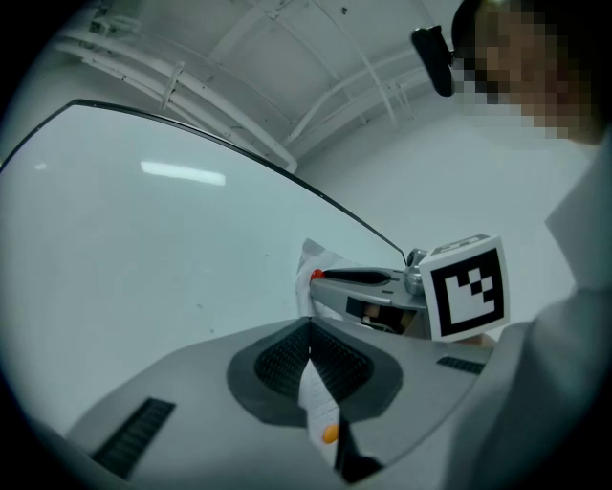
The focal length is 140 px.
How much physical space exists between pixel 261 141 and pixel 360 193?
101.7cm

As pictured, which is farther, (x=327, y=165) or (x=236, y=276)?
(x=327, y=165)

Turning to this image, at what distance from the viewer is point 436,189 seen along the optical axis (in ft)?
2.66

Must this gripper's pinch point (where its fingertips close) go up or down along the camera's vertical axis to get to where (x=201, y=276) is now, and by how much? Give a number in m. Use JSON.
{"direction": "up", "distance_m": 0.025}

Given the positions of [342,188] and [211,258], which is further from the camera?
[342,188]

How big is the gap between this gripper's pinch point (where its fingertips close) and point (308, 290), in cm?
7.3

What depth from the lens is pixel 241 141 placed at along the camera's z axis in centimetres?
106.7

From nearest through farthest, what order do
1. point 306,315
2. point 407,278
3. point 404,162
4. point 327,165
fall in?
point 407,278, point 306,315, point 404,162, point 327,165

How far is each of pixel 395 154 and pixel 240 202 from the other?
60.65 inches

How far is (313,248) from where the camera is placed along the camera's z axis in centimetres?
22.6

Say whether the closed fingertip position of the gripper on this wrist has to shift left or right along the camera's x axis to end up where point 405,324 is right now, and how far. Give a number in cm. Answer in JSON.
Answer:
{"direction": "right", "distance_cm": 8.2}

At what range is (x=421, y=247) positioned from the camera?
79.4cm

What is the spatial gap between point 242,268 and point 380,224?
1.10 m

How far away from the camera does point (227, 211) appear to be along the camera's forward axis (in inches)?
6.29

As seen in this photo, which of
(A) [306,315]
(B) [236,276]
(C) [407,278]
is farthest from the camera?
(A) [306,315]

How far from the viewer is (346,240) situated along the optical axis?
1.006ft

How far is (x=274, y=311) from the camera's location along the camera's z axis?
0.480 ft

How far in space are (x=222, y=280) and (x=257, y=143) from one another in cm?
166.8

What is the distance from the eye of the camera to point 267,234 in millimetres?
184

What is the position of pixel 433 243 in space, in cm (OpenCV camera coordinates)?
(81.5, -1.2, 74.8)

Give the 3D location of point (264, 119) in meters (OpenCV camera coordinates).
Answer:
(-0.525, -1.588, 1.434)

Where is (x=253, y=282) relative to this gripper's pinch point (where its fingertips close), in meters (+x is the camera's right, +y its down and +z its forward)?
(-0.064, -0.013, 0.036)

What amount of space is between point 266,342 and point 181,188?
182mm

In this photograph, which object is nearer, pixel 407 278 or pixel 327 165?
pixel 407 278

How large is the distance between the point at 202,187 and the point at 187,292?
0.409 feet

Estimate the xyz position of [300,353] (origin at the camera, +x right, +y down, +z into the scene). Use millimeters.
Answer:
(-4, 76, 87)

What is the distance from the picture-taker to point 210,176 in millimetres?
162
